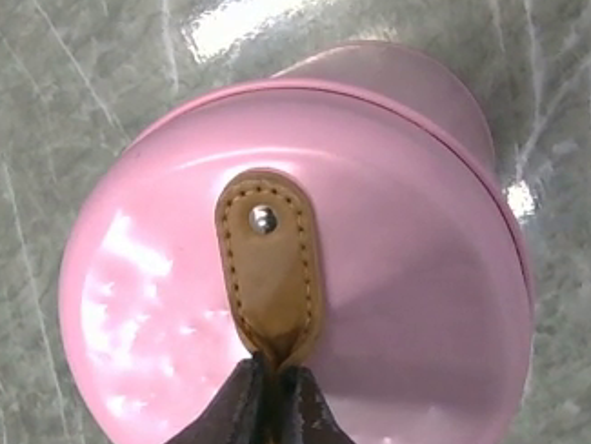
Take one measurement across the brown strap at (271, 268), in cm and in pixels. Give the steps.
Actual size: about 1.9 cm
Opposite edges: (224, 276), (319, 262)
Size in pixels = sqrt((319 - 224)^2 + (276 - 262)^2) = 96 px
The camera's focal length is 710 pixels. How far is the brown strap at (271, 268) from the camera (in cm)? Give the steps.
Distance from the camera = focal length * actual size / size in pixels = 710 * 1.9 / 96 = 14.1 cm
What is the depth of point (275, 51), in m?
0.286
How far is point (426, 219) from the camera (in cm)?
13.6
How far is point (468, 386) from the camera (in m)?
0.149
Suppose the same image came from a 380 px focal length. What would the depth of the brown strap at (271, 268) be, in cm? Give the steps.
Distance from the camera = focal length * actual size / size in pixels = 380 * 1.9 / 96 = 7.5 cm
